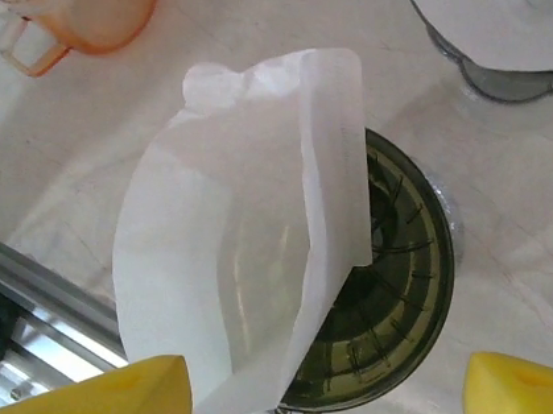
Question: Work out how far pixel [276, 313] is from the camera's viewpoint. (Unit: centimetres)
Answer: 21.1

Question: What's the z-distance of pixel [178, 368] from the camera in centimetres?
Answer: 8.9

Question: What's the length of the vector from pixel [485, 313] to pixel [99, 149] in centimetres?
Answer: 31.2

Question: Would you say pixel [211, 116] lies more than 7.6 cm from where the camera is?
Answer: yep

